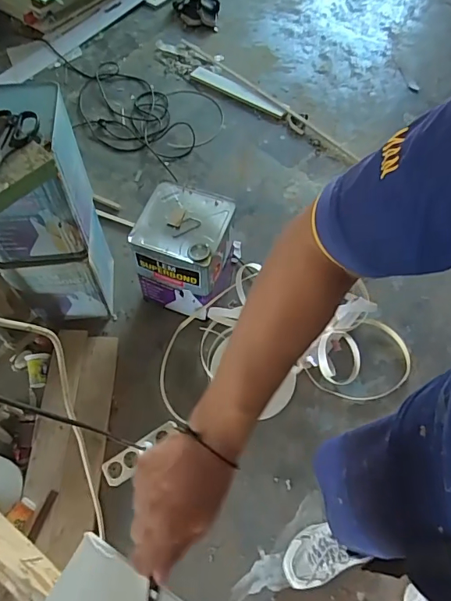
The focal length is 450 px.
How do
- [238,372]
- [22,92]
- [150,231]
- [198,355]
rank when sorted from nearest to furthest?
[238,372]
[22,92]
[150,231]
[198,355]

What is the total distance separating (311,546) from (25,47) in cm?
229.5

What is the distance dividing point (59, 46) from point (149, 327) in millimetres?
1557

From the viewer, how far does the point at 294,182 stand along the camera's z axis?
5.659ft

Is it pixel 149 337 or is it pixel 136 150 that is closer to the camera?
pixel 149 337

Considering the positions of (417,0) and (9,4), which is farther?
(417,0)

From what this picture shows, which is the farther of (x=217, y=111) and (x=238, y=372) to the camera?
(x=217, y=111)

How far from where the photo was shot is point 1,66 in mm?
1938

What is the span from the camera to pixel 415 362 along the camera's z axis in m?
1.433

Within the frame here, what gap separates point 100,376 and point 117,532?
41.3 cm

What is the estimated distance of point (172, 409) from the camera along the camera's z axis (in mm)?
1344

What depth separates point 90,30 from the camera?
2115 millimetres

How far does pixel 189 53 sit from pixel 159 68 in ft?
0.597

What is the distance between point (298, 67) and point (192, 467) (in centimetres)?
207.8

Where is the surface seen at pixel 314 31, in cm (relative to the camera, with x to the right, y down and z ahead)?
(44.5, -135.2, 217.5)

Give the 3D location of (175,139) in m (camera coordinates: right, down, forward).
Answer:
(-0.204, -0.664, 1.789)

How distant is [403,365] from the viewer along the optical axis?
142.6cm

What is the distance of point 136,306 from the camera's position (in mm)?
1472

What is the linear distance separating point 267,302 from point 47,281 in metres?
0.924

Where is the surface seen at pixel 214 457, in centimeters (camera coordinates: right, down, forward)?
(-1.0, 14.0, 42.1)

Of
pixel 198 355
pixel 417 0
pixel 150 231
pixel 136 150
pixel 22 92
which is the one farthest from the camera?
pixel 417 0

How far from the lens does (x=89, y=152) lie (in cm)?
173.1

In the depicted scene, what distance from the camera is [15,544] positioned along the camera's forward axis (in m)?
0.539
